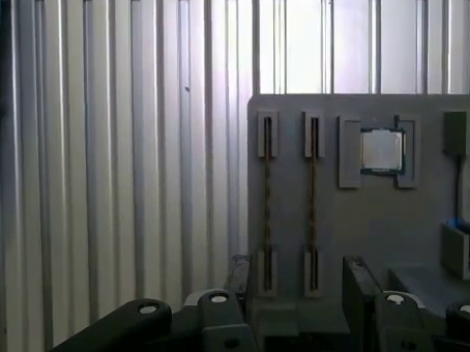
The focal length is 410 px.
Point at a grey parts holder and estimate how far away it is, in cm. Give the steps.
Position in the image: (384, 218)
Opposite edges: (248, 213), (454, 213)
Apparent span = 454 - 248 = 206 px
Physical span ≈ 16.9 cm
Distance = focal length * physical span / apparent span = 410 * 16.9 / 206 = 33.6 cm
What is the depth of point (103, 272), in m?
0.342
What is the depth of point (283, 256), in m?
0.335
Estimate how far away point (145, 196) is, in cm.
34.0
